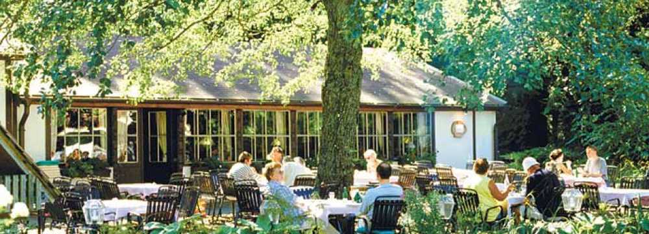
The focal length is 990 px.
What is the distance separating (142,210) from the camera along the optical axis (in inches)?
492

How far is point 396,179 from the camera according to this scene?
17797 mm

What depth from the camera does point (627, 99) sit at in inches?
363

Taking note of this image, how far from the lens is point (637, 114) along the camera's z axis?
835cm

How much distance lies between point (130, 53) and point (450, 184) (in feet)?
19.3

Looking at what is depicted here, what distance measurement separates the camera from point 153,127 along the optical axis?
23.6m

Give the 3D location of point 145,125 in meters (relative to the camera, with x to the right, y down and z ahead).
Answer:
(-4.23, 0.21, 23.39)

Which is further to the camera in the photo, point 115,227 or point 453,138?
point 453,138

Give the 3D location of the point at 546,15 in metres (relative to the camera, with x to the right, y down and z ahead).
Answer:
(2.46, -1.12, 10.98)

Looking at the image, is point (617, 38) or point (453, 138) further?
point (453, 138)

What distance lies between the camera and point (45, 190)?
47.0 feet

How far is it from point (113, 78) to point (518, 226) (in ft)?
54.9

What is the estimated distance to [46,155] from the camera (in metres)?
20.6

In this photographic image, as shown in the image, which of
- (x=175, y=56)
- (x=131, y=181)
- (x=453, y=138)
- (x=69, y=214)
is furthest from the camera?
(x=453, y=138)

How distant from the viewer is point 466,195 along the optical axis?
11328 millimetres

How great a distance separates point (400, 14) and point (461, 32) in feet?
10.3

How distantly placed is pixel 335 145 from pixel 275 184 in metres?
3.26

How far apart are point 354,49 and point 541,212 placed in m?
3.78

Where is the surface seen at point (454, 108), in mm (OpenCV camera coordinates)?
(3547, -221, 27062)

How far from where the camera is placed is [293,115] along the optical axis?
24.8 m

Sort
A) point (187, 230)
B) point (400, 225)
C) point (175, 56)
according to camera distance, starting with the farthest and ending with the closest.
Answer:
point (175, 56), point (400, 225), point (187, 230)

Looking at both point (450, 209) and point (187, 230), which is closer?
point (187, 230)

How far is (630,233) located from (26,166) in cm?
1033
